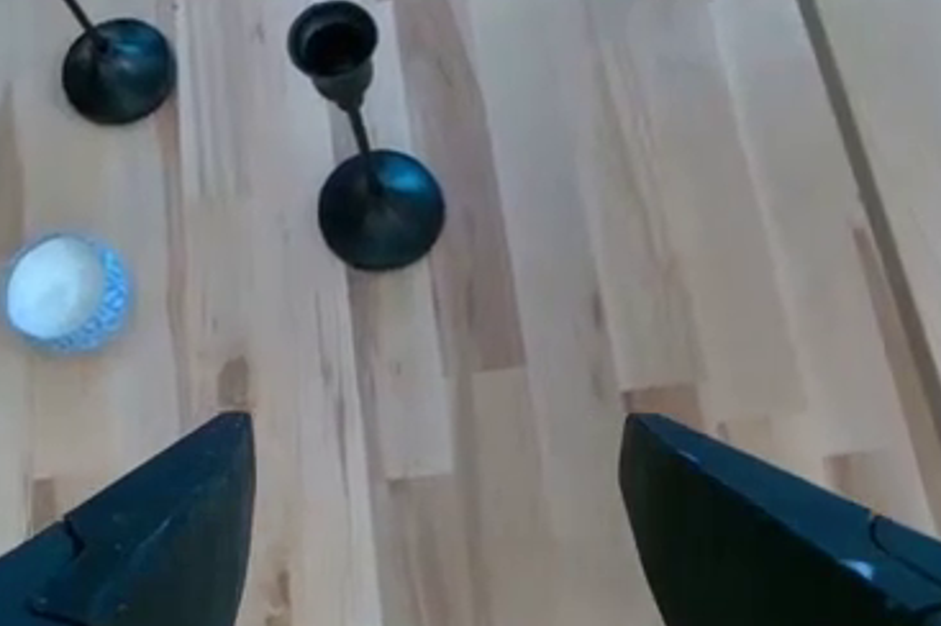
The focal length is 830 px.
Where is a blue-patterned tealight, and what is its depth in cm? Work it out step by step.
Position in the image: (65, 275)
Edges: (3, 293), (132, 293)
Size in pixels = 132 - 3 = 129 px
Real size ≈ 6.5 cm
Distance from the camera = focal length × real size / size in pixels = 830 × 6.5 / 129 = 41.8 cm
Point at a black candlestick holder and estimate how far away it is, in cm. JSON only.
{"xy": [121, 60], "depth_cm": 47.8}
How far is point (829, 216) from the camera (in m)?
0.439
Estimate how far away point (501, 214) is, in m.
0.456
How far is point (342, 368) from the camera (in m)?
0.440
